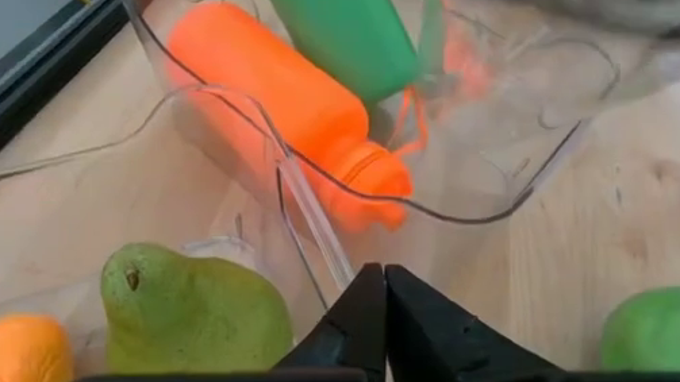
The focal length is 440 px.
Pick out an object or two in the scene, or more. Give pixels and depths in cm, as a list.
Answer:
- orange bottle (299, 110): 24.5 cm
- green bottle (340, 16): 27.1 cm

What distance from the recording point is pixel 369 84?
280 mm

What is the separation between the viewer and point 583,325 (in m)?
0.254

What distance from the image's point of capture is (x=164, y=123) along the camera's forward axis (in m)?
0.329

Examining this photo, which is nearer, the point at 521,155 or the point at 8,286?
the point at 8,286

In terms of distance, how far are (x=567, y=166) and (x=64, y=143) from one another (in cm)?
36.9

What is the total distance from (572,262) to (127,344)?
25.9cm

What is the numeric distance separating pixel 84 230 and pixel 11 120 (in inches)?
4.37

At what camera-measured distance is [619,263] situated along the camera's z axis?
28.1 cm

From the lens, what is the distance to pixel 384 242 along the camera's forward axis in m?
0.280

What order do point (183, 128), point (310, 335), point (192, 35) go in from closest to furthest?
1. point (310, 335)
2. point (192, 35)
3. point (183, 128)

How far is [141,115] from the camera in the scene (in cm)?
33.3

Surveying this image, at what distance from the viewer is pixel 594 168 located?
332mm

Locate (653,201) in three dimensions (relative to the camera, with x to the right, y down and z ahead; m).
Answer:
(0.229, 0.008, 0.315)

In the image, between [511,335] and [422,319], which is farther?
[511,335]

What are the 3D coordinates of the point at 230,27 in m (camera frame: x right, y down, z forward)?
(-0.070, -0.104, 0.280)

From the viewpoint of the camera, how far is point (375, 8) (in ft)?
0.894

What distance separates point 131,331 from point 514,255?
0.742ft
